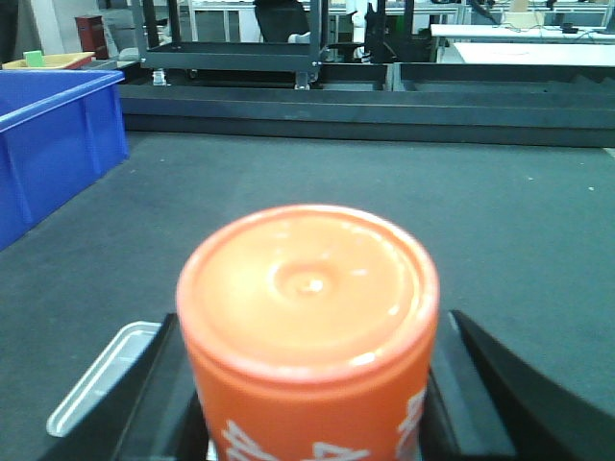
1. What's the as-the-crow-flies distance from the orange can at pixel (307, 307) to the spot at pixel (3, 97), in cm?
That's roughly 108 cm.
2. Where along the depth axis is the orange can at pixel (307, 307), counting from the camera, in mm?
Roughly 83 mm.
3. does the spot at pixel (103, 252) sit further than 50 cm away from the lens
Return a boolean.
True
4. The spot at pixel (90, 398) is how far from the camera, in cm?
Roughly 43 cm.
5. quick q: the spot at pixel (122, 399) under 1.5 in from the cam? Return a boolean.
False
